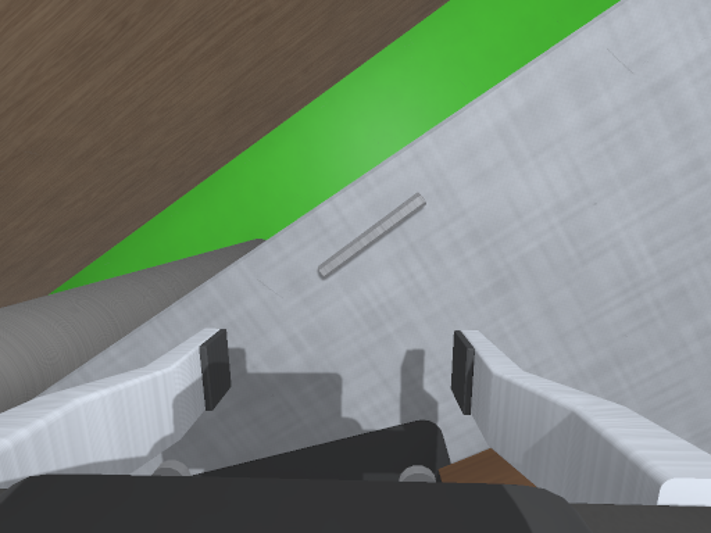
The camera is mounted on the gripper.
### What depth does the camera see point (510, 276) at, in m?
It's roughly 0.159 m from the lens.

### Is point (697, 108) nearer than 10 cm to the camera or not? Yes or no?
No.

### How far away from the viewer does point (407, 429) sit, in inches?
The depth is 7.0 in.

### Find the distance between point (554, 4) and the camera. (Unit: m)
It's about 0.667 m away.

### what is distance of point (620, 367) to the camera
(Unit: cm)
Roughly 16.6 cm from the viewpoint.

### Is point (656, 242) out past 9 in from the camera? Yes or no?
No.

